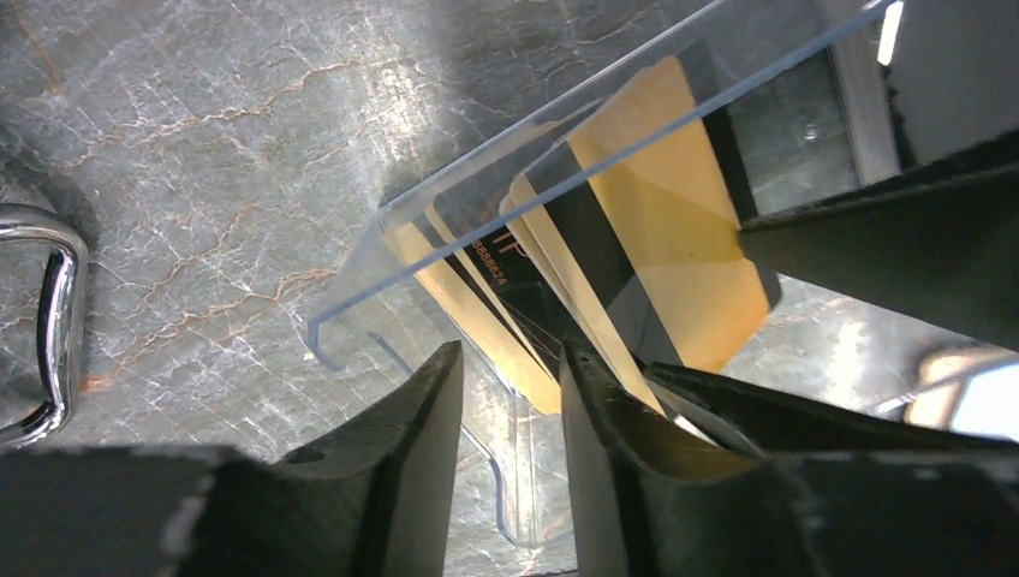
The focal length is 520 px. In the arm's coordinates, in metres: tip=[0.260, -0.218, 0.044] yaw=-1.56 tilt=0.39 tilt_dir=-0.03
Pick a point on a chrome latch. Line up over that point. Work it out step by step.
Chrome latch: pixel (48, 314)
Going straight down, the gripper lands at: (510, 341)
Gap right in the picture ≈ -0.150 m
Gap up in the picture ≈ 0.002 m
Picture right, in the arm's axes = (cos(yaw), sin(yaw)) = (cos(-1.56), sin(-1.56)) = (0.011, -1.000)
Picture up, in the arm's axes = (-sin(yaw), cos(yaw)) = (1.000, 0.011)
Move = gap right × picture right + gap up × picture up = -0.150 × (0.011, -1.000) + 0.002 × (1.000, 0.011) = (0.000, 0.150) m
Goal = tip + move = (0.260, -0.218) + (0.000, 0.150) = (0.260, -0.068) m
Length of the move = √(0.000² + 0.150²) = 0.150 m
Lined up already (within 0.02 m)? 0.150 ≥ 0.02, so no
